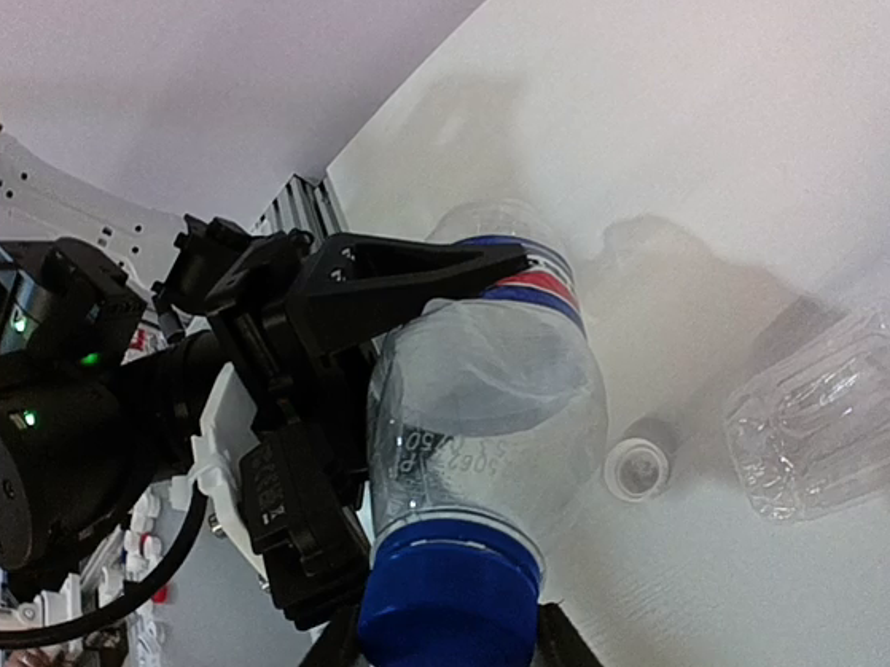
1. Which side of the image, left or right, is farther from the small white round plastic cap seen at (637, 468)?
left
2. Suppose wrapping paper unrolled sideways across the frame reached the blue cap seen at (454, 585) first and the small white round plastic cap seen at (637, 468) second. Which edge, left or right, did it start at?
left
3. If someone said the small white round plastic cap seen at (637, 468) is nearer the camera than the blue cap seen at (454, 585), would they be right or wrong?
wrong
